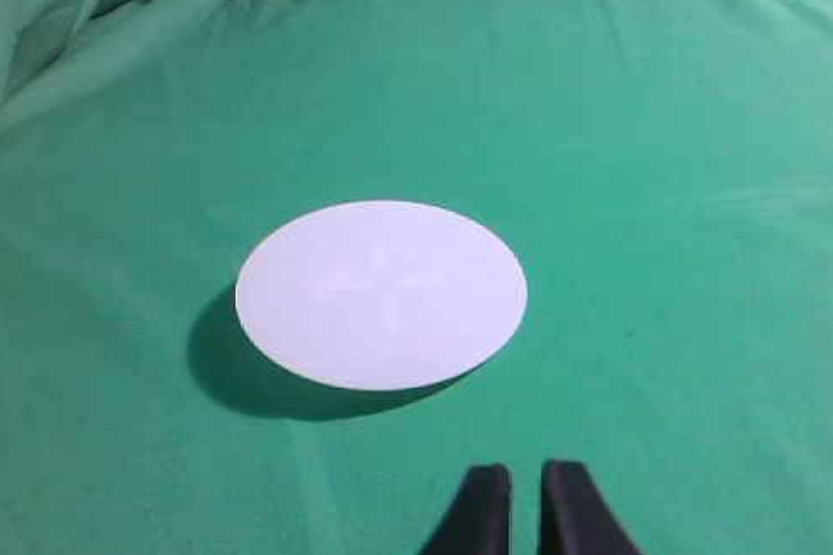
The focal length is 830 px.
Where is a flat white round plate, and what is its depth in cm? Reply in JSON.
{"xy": [381, 294], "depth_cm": 34.2}
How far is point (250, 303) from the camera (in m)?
0.335
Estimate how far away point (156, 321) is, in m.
0.344
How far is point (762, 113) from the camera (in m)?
0.457
